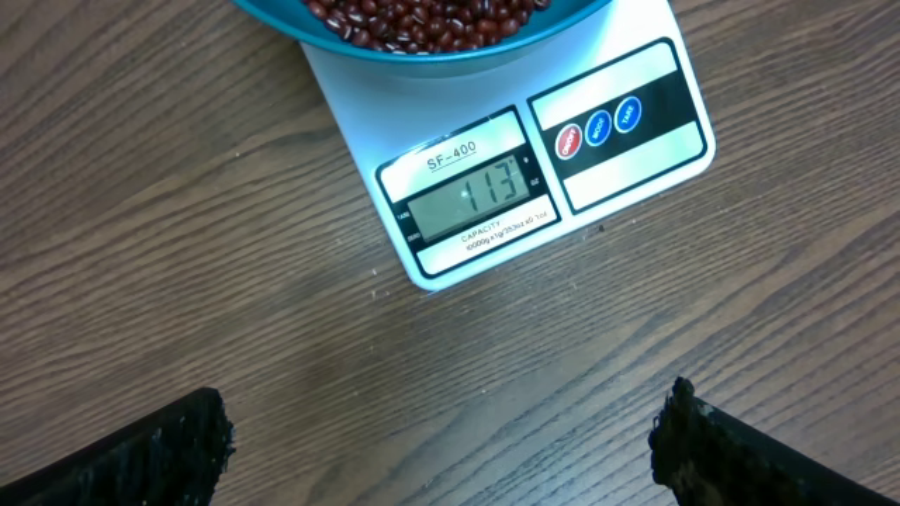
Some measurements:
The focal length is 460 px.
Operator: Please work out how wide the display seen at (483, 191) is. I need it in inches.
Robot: In reality, the display seen at (483, 191) is 0.8 inches wide.
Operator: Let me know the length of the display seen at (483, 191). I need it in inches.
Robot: The real-world length of the display seen at (483, 191) comes to approximately 2.1 inches.
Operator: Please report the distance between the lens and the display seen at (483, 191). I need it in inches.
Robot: The camera is separated from the display seen at (483, 191) by 8.1 inches.
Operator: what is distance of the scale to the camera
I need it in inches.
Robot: The scale appears at a camera distance of 8.0 inches.
